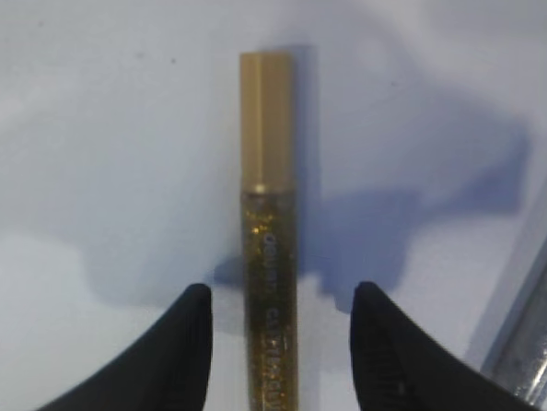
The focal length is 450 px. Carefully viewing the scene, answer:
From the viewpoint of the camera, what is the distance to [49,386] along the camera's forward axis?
5.42 inches

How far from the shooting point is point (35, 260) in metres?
0.126

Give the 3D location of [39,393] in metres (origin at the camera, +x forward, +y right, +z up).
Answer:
(0.138, -0.070, -0.056)

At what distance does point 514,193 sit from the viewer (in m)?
0.126

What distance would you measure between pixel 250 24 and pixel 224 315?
8.0cm

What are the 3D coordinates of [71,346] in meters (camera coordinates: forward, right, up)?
(0.134, -0.059, -0.041)

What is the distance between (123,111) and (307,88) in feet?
0.154

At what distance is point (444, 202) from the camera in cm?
12.6

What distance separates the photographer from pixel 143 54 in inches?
4.39

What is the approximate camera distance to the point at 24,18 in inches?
4.25

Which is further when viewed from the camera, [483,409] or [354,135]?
[354,135]

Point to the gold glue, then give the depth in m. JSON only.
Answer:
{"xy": [267, 265], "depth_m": 0.117}

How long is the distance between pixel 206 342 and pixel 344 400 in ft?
0.190

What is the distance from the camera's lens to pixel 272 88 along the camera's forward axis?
106 mm

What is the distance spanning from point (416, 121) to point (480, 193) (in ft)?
0.091

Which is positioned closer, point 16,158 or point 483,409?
point 483,409

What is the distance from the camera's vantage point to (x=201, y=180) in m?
0.121
